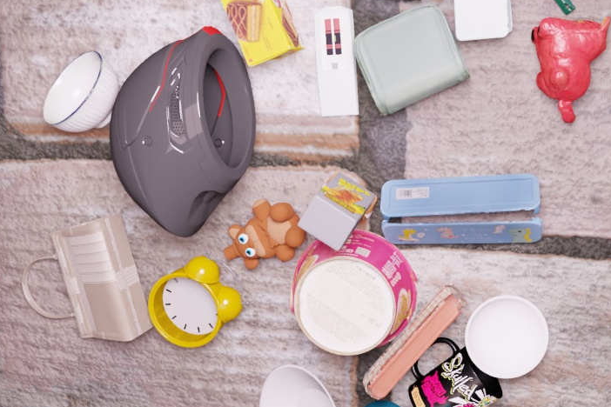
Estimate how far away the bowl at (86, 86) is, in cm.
110.1
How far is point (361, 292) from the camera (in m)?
1.048
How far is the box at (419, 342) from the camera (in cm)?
109.3
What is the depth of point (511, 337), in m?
1.049
